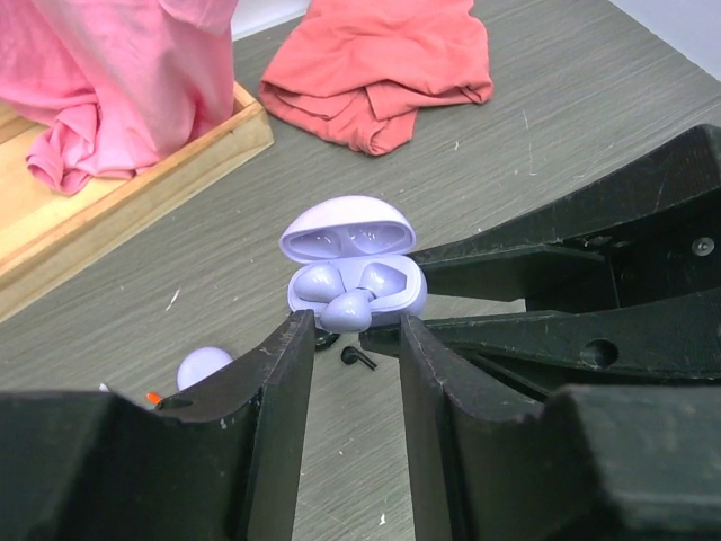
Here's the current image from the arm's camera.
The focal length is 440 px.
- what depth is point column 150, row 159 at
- 459 mm
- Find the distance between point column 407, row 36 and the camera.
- 553 mm
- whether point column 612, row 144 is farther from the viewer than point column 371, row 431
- yes
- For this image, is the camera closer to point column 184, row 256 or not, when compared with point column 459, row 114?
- yes
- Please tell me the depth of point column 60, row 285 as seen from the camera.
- 432 mm
